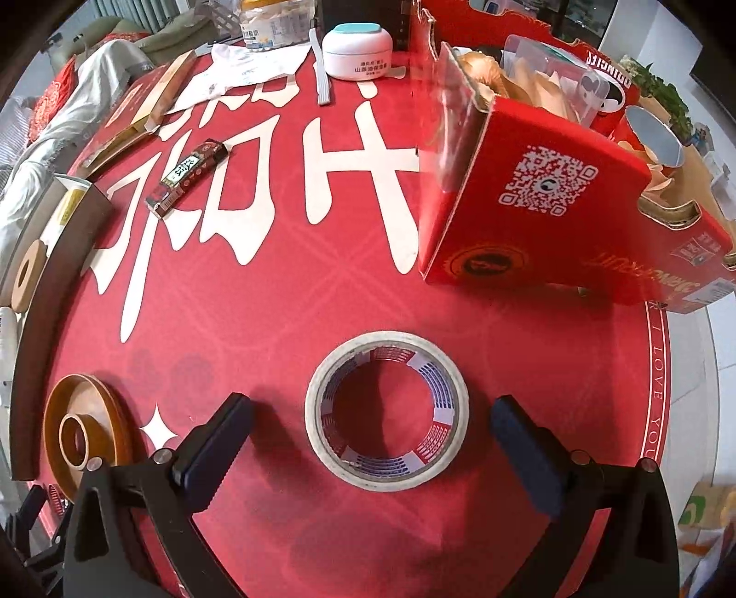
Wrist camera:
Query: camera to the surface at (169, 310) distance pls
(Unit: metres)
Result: Maybe 0.124 m.
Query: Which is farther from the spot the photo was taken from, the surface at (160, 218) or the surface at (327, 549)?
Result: That would be the surface at (160, 218).
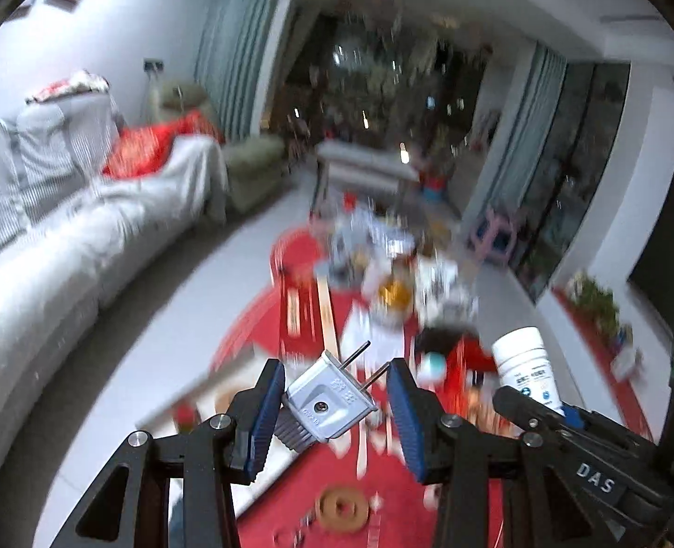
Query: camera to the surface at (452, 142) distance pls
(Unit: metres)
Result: Maybe 3.572 m.
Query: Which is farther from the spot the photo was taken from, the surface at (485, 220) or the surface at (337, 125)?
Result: That would be the surface at (337, 125).
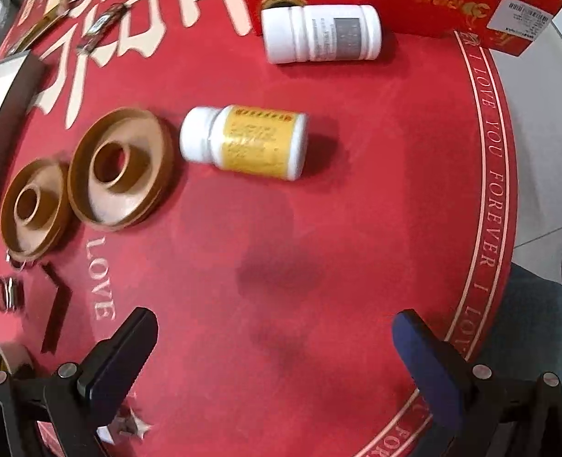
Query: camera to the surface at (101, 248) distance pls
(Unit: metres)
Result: Maybe 0.165 m.
